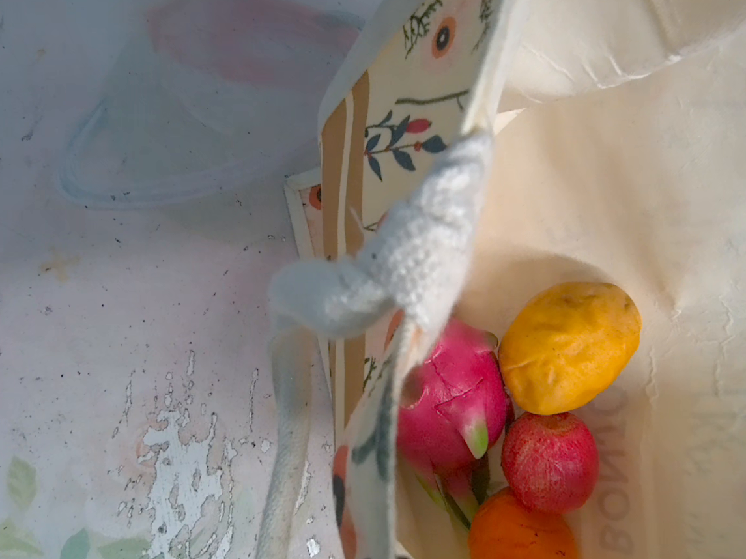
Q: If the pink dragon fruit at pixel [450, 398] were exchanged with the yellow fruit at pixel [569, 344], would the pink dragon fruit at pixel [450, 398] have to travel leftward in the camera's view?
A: no
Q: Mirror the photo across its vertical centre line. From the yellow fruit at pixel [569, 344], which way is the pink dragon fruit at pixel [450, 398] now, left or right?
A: right
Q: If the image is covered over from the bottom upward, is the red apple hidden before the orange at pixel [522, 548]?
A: no
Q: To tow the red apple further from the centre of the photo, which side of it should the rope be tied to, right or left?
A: right
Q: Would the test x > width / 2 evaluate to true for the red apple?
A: yes
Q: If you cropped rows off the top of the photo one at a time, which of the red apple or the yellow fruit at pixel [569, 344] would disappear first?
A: the yellow fruit
